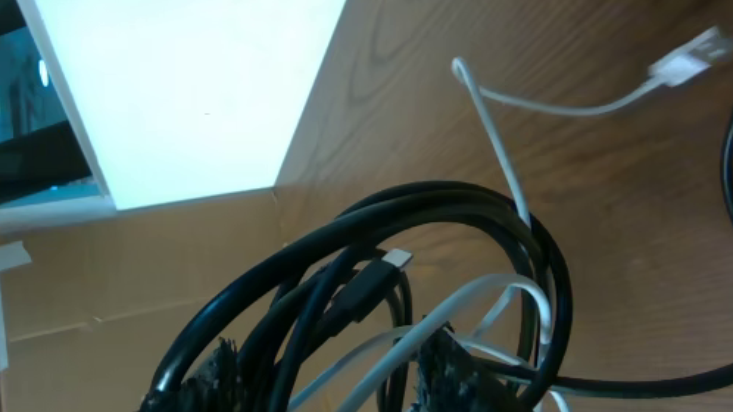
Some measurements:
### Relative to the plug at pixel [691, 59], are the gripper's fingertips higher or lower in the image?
lower

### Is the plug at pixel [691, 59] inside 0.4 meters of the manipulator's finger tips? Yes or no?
yes

